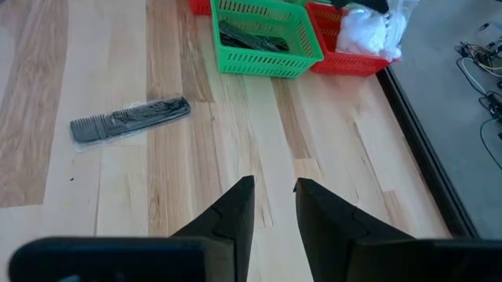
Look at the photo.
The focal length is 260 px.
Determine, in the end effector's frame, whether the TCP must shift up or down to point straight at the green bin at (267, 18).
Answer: up
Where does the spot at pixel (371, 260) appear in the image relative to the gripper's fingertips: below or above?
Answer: below
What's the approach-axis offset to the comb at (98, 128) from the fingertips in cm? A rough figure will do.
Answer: 16 cm
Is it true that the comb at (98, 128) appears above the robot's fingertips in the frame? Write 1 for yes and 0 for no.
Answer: 1
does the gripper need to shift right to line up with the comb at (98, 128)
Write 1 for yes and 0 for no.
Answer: 0
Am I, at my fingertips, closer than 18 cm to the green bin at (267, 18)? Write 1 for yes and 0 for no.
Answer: 0
